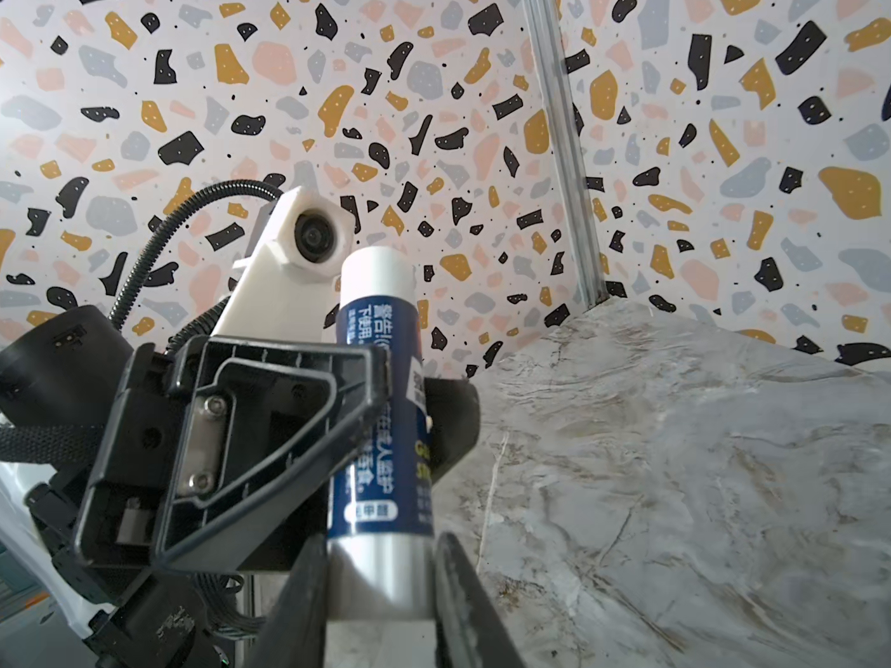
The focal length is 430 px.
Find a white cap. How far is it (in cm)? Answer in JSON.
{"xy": [376, 270], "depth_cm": 12.6}
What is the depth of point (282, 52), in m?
0.625
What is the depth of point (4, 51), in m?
0.535
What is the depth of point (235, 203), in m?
0.645
